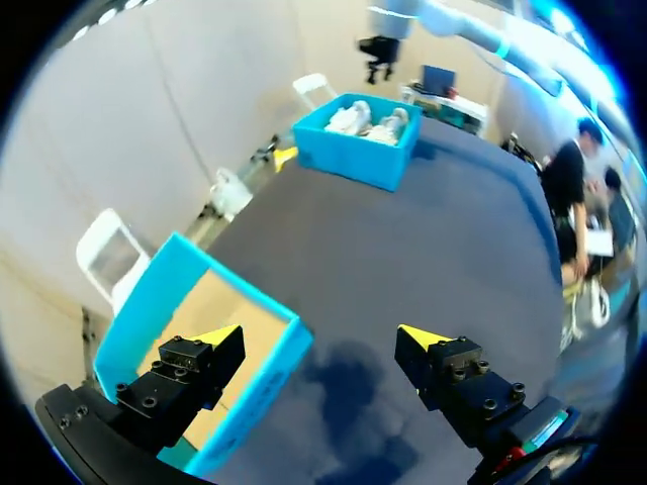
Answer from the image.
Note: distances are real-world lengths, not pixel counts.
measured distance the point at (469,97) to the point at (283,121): 208.3 cm
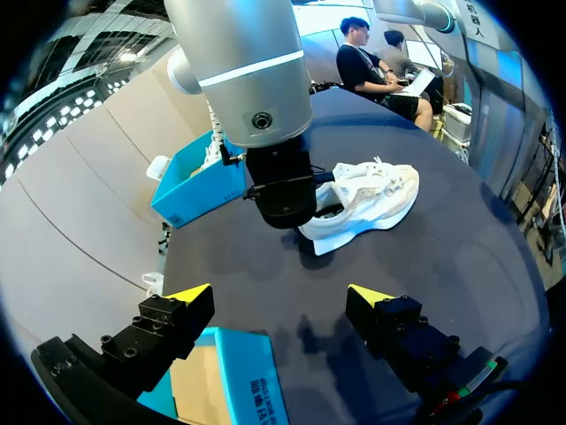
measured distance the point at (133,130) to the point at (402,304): 282.8 cm
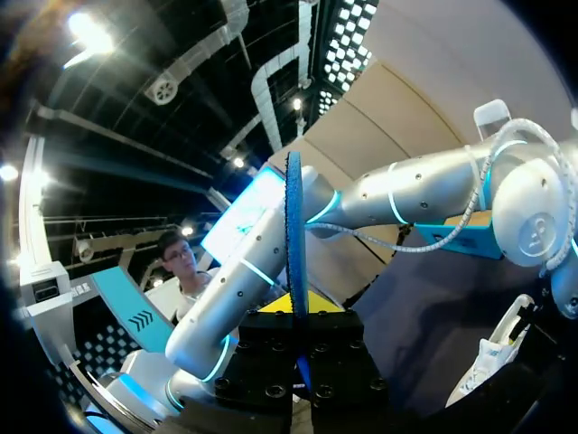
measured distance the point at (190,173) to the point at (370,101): 546.2 cm
